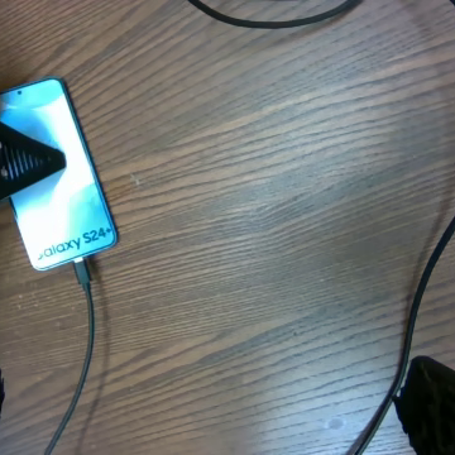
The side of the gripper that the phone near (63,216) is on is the left.
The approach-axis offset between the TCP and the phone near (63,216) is 26.6 cm.
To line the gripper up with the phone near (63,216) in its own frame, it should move 13.1 cm to the left and 7.5 cm down.
